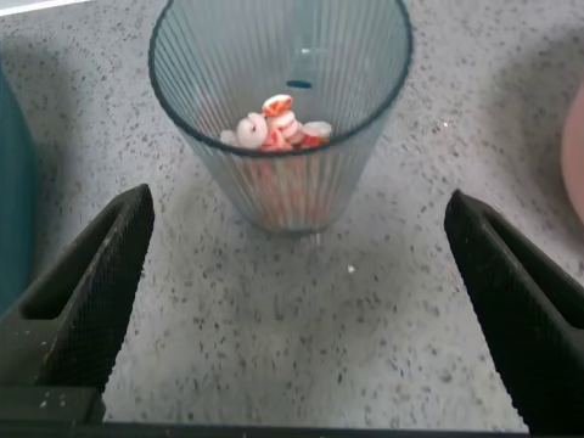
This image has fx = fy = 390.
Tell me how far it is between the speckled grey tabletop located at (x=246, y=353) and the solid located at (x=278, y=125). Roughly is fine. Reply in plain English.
I get 116 mm.
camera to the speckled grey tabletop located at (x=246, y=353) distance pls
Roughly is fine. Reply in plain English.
Roughly 193 mm.
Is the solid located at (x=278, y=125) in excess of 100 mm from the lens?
Yes
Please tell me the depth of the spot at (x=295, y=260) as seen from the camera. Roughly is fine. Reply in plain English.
Looks like 206 mm.
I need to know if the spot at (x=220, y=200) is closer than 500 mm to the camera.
Yes
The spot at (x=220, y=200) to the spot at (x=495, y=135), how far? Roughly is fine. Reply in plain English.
About 158 mm apart.
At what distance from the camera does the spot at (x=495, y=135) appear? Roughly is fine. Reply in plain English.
Looks like 227 mm.
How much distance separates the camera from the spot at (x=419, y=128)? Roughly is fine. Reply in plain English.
Maybe 229 mm.
